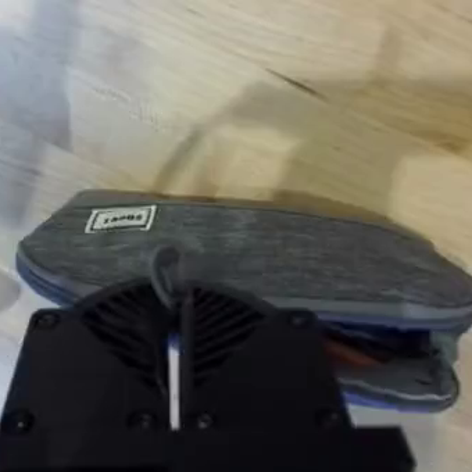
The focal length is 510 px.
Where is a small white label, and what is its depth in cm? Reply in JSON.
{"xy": [127, 217], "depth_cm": 27.0}
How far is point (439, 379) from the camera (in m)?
0.24
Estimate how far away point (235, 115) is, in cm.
29.5
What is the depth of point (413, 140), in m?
0.28
